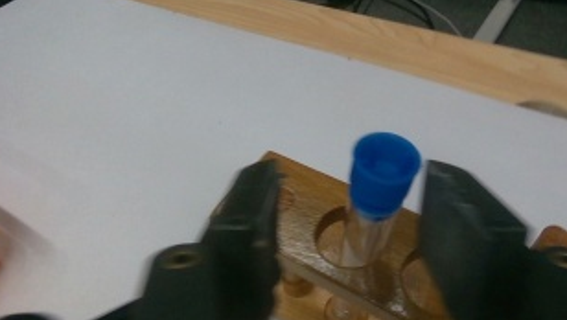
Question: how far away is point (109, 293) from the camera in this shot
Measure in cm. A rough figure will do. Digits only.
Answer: 22

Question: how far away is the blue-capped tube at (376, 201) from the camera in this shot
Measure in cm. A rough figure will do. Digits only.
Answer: 9

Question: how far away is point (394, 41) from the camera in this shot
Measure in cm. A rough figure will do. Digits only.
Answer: 37

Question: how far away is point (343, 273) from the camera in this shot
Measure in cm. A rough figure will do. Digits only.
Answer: 12

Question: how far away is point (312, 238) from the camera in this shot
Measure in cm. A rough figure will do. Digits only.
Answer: 13

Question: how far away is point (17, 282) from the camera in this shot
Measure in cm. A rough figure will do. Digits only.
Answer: 23

